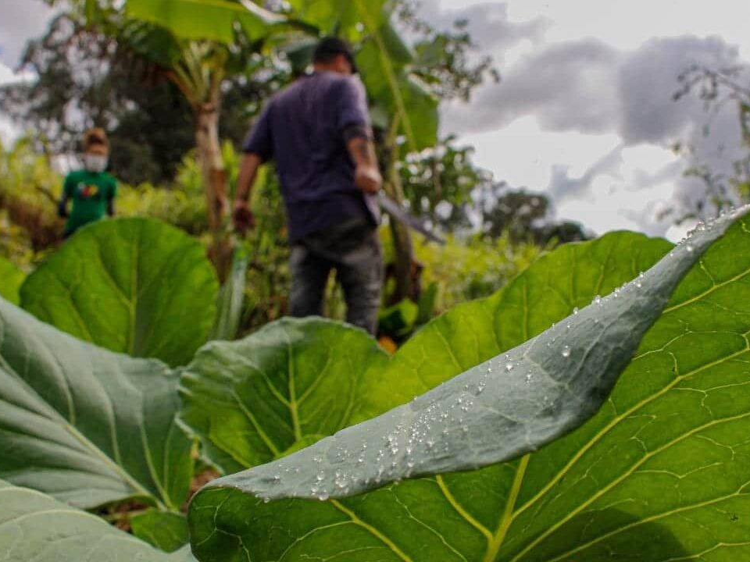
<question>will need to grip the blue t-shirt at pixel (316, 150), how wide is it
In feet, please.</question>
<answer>The blue t-shirt at pixel (316, 150): about 1.7 feet.</answer>
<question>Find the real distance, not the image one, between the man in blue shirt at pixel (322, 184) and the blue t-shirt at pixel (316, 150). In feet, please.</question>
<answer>About 0.5 feet, straight-line.</answer>
